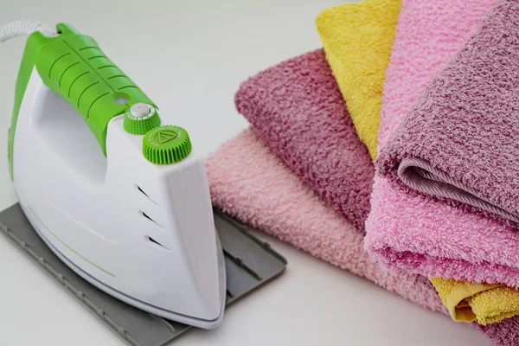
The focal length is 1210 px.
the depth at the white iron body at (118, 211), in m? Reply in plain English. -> I'd say 1.055 metres.
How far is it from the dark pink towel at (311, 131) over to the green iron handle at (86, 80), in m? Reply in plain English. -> Looks like 0.222 metres.
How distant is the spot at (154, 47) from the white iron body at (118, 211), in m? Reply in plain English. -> I get 0.421 metres.
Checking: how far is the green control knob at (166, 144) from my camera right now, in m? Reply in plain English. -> Maybe 1.004 metres.
